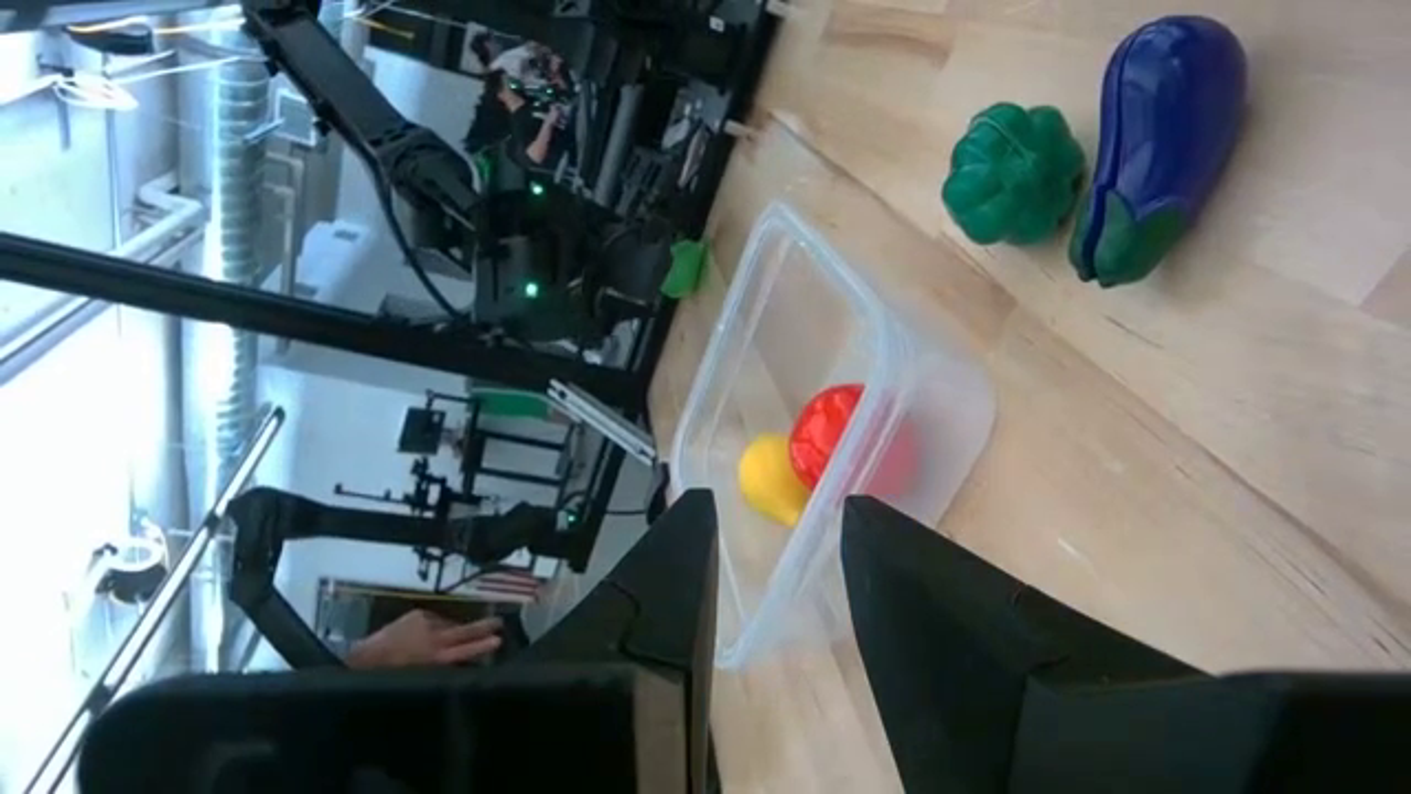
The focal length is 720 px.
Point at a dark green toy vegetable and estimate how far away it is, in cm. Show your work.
Position in the image: (1017, 155)
Opposite edges: (1013, 104), (1013, 243)
Span in the image = 243 - 104 = 139 px
Real span ≈ 4.7 cm
Depth = focal length · real span / span in the image = 720 · 4.7 / 139 = 24.3 cm
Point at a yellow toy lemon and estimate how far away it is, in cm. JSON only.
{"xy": [777, 495], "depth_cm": 36.9}
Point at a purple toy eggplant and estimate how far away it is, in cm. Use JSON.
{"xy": [1173, 84], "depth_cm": 19.3}
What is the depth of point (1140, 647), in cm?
6.3
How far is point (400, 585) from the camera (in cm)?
426.0
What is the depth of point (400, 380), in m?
4.507
